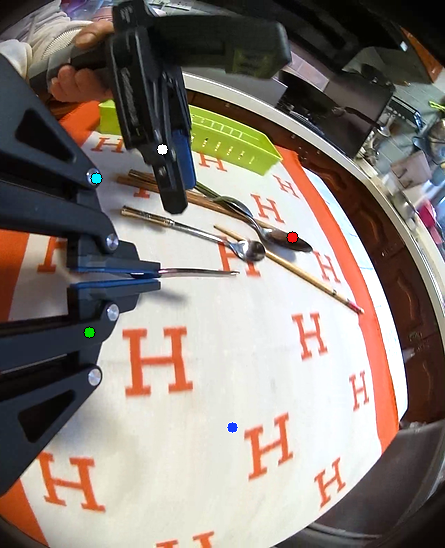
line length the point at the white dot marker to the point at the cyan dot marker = 5.6cm
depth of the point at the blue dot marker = 12.0cm
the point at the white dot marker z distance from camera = 10.3cm
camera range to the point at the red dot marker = 22.2cm
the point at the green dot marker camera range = 6.2cm
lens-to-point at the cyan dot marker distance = 6.3cm
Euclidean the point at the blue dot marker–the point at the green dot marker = 12.0cm
